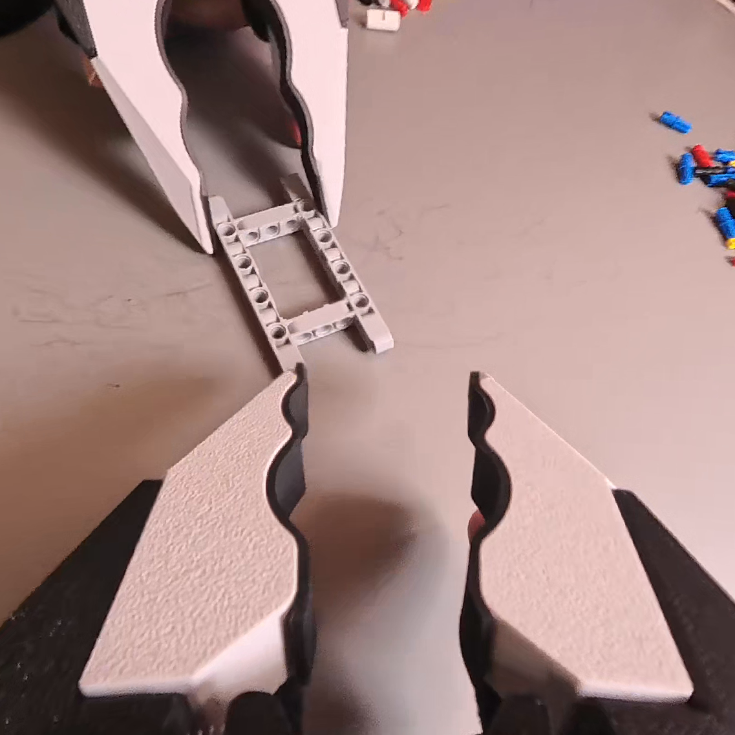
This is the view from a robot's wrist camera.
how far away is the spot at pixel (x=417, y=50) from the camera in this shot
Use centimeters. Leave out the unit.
28.6

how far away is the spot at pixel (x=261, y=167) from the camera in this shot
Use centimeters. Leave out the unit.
23.4

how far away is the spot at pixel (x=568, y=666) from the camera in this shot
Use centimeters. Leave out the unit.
5.9

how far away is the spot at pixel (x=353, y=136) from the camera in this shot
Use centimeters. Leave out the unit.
25.0

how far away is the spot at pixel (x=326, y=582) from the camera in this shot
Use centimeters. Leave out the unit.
15.3

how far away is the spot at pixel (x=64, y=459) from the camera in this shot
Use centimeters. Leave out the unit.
16.4

